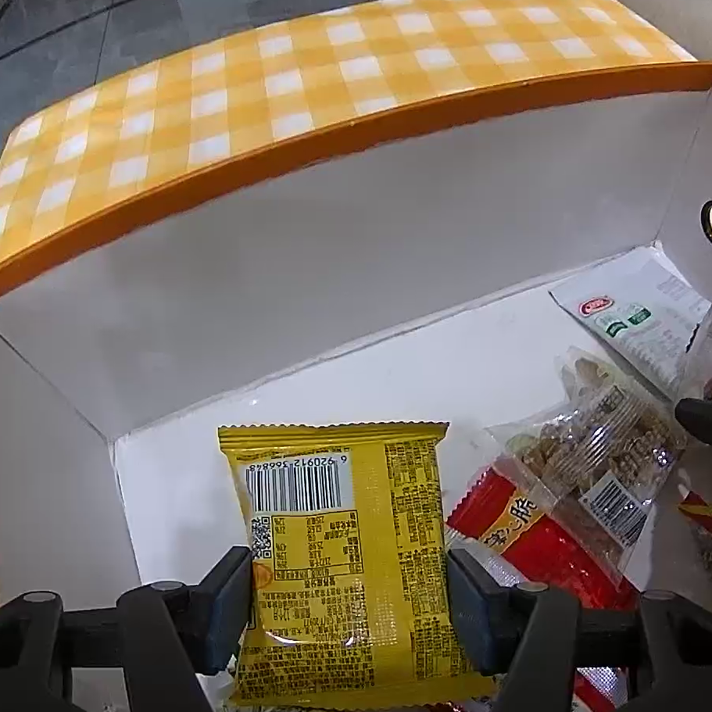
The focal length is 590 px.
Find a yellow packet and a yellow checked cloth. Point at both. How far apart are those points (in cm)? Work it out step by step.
Yellow packet: pixel (350, 627), depth ≈ 14.0 cm
Yellow checked cloth: pixel (237, 94), depth ≈ 35.9 cm
Gap across the image ≈ 29.4 cm
Depth gap = 35.9 - 14.0 = 21.9 cm
Distance = sqrt(gap across the image^2 + depth gap^2) = sqrt(29.4^2 + 21.9^2) = 36.7 cm
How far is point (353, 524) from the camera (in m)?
0.15
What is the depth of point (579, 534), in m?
0.18
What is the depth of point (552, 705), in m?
0.07
